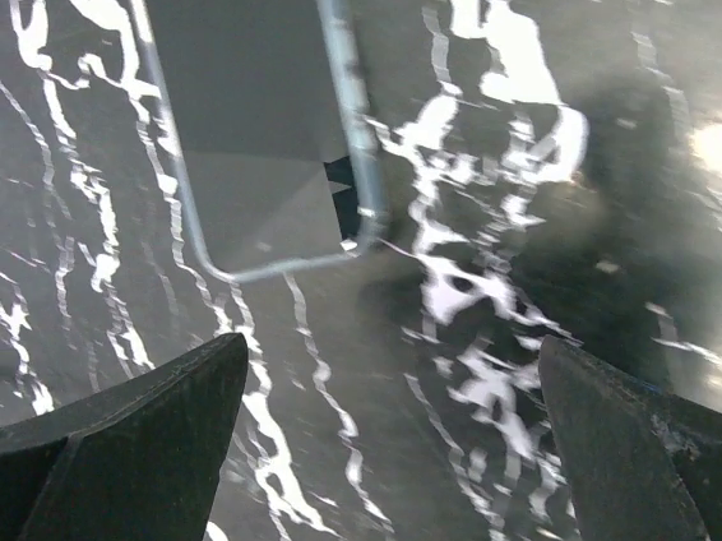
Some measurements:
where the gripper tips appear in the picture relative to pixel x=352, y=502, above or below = Above.
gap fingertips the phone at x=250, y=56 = 10.4 centimeters.
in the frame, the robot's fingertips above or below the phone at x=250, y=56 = Below.
